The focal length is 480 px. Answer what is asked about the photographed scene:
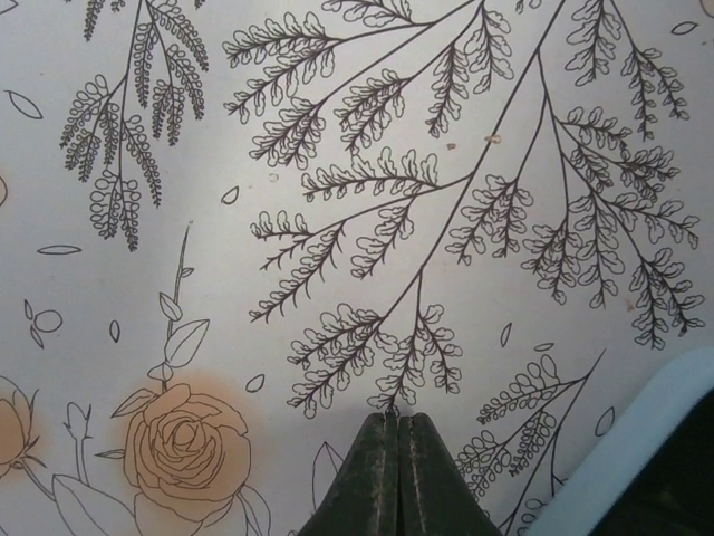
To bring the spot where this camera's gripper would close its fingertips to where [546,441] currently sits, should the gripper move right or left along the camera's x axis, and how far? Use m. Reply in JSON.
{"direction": "right", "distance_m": 0.030}

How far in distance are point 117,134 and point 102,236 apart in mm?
20

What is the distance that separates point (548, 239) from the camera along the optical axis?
0.304ft

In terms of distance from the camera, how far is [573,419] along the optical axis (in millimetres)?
95

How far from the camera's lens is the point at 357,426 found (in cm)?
9.8

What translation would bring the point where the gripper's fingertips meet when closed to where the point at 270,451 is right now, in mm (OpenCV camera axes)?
(-26, 3, 5)

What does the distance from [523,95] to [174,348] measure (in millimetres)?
85

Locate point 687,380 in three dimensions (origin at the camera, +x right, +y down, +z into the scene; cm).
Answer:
(6.4, 2.2, 8.9)

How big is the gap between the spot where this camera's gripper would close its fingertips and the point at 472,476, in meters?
0.018

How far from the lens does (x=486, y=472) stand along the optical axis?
9.7cm

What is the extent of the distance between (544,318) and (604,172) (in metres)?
0.031

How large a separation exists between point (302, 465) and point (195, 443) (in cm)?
2.2

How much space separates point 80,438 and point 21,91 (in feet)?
0.229

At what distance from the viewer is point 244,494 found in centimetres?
10.0

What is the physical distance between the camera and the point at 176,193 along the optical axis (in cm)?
9.7

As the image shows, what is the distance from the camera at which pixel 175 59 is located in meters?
0.095

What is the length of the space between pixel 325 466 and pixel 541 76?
88mm

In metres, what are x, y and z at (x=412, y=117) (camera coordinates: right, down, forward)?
(0.011, -0.029, 0.093)

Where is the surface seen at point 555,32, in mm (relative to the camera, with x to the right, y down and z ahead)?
(38, -45, 90)

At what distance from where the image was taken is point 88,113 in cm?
9.7

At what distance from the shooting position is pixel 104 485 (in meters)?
0.102
